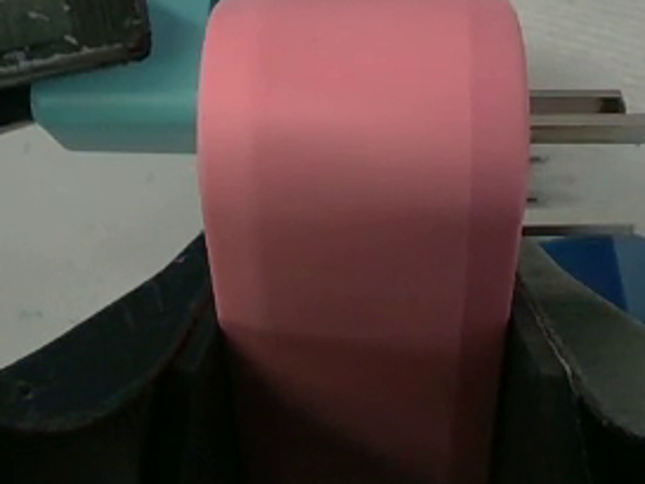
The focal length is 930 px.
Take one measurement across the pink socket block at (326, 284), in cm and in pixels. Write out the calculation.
True span ≈ 2.9 cm
Edge pixels: (216, 284), (511, 284)
Span in the image = 511 − 216 = 295 px
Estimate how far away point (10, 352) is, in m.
0.421
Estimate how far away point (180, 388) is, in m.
0.080
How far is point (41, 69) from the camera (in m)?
0.147
